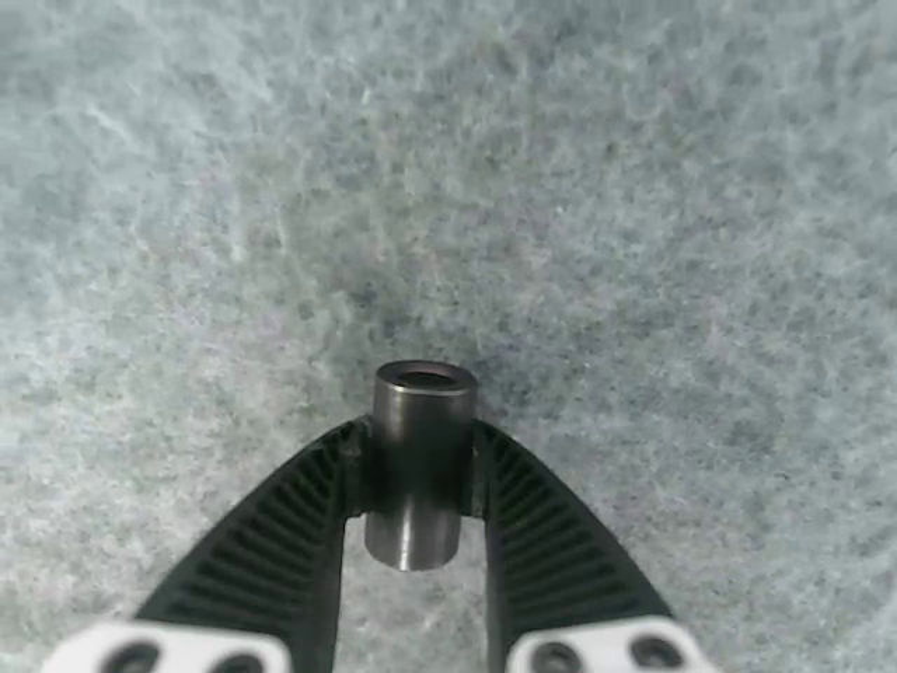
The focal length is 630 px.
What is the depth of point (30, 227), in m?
0.123
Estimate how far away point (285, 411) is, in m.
0.129
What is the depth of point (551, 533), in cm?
9.5
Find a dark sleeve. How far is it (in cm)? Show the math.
Position in the image: (421, 419)
Endpoints: (414, 569), (426, 360)
Apparent size = √((426 − 414)² + (569 − 360)²) = 209 px
Actual size ≈ 3.8 cm
Distance from the camera = focal length × actual size ÷ apparent size = 630 × 3.8 ÷ 209 = 11.5 cm
